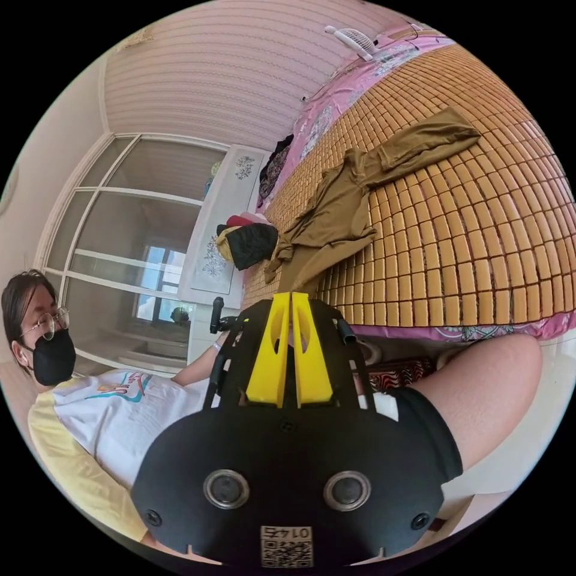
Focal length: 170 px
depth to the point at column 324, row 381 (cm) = 6
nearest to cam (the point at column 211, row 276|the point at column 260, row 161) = point at column 211, row 276
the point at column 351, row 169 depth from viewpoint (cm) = 33
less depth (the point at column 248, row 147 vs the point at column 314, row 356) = point at column 314, row 356
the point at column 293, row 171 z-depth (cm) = 73
